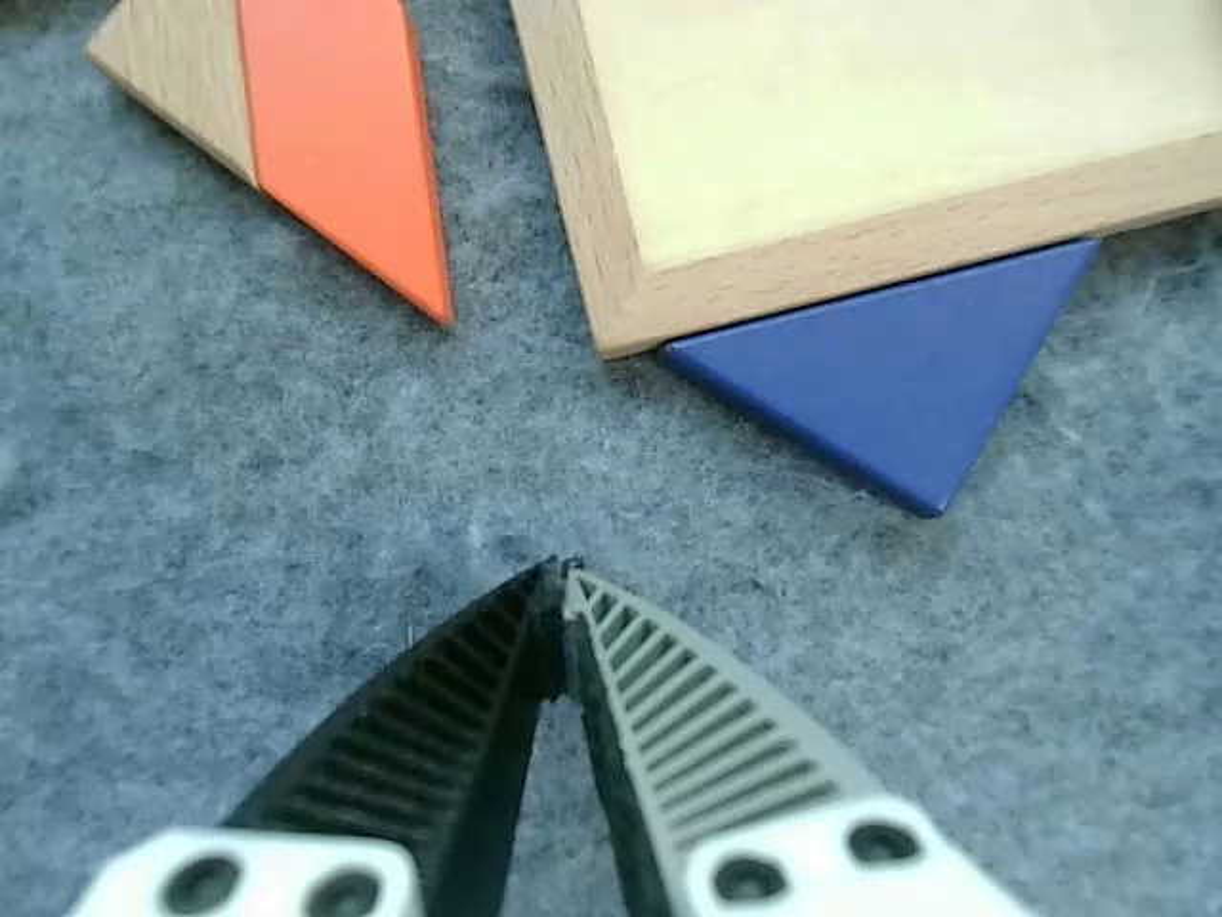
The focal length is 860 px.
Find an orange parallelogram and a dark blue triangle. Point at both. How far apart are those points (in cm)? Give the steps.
Orange parallelogram: pixel (333, 65), depth ≈ 12.8 cm
Dark blue triangle: pixel (892, 381), depth ≈ 12.3 cm
Difference across the image ≈ 9.4 cm
Depth difference = 12.8 − 12.3 = 0.5 cm
Distance = √(difference across the image² + depth difference²) = √(9.4² + 0.5²) = 9.4 cm
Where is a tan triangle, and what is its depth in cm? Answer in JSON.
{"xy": [172, 52], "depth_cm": 12.9}
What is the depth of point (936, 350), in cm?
12.4
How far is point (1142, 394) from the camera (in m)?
0.131
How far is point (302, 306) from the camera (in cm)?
13.5
